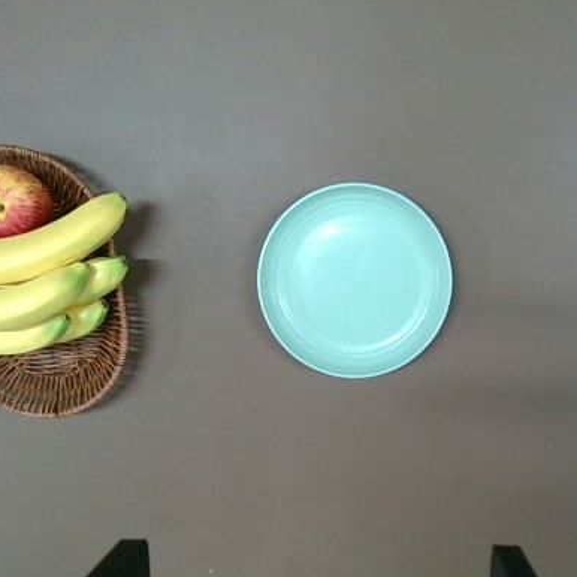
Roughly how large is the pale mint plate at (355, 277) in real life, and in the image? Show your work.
Physical size ≈ 19.9 cm
Edge pixels: (257, 280), (452, 280)
Size in pixels = 452 - 257 = 195 px
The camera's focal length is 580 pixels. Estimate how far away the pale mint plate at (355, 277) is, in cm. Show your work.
Distance = focal length · physical size / size in pixels = 580 · 19.9 / 195 = 59.2 cm
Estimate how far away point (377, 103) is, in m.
0.572
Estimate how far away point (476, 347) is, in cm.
62.8
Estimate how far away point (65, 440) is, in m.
0.667
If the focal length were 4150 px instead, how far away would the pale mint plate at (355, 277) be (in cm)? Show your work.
Distance = focal length · physical size / size in pixels = 4150 · 19.9 / 195 = 423.5 cm
